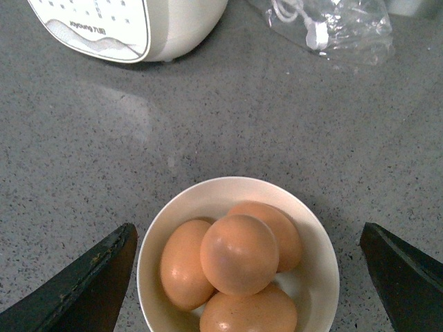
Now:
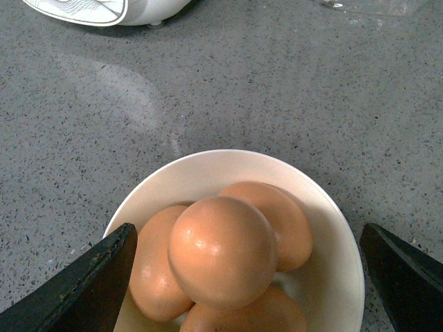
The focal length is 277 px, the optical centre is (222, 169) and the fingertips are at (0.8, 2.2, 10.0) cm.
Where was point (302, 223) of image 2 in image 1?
[295, 235]
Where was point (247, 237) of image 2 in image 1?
[260, 243]
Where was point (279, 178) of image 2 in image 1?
[277, 200]
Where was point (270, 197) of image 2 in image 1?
[271, 215]
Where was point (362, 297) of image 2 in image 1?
[337, 293]
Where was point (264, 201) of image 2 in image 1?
[267, 218]
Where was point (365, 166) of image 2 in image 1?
[343, 191]
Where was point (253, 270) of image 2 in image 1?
[263, 266]
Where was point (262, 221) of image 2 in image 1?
[270, 233]
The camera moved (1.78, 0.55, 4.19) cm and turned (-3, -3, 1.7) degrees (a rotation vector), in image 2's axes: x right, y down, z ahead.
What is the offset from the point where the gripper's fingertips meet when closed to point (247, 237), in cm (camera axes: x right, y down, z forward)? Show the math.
In image 1: (260, 243)
Lens distortion: small
Without the rotation = (260, 243) rotated by (3, 3, -1.7) degrees = (276, 227)
Parallax in x = 276 − 247 = 29 px
Pixels from centre = 276 − 222 = 54 px
Depth = (focal length × move right − pixels from centre × move ahead) ÷ parallax = (277 × 1.78 − 54 × 4.19) ÷ 29 = (493.06 − 226.26) ÷ 29 = 266.8 ÷ 29 = 9.2 cm
Right of the camera = (x − centre x) × depth ÷ focal length = (247 − 222) × 9.2 ÷ 277 = 0.8 cm
Down from the camera = (y − centre y) × depth ÷ focal length = (237 − 169) × 9.2 ÷ 277 = 2.3 cm
From the fingertips = (right, down, depth) − fingertips = (0.8, 2.3, 9.2) − (0.8, 2.2, 10.0) = (0.0, 0.1, -0.8) cm
Between the fingers? yes
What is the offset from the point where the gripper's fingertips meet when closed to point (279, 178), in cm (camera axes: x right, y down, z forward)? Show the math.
In image 1: (277, 200)
Lens distortion: small
Without the rotation = (277, 200) rotated by (3, 3, -1.7) degrees = (293, 184)
Parallax in x = 293 − 279 = 14 px
Pixels from centre = 293 − 222 = 71 px
Depth = (focal length × move right − pixels from centre × move ahead) ÷ parallax = (277 × 1.78 − 71 × 4.19) ÷ 14 = (493.06 − 297.49) ÷ 14 = 195.57 ÷ 14 = 14.0 cm
Right of the camera = (x − centre x) × depth ÷ focal length = (279 − 222) × 14.0 ÷ 277 = 2.9 cm
Down from the camera = (y − centre y) × depth ÷ focal length = (178 − 169) × 14.0 ÷ 277 = 0.5 cm
From the fingertips = (right, down, depth) − fingertips = (2.9, 0.5, 14.0) − (0.8, 2.2, 10.0) = (2.1, -1.7, 4.0) cm
Between the fingers? no
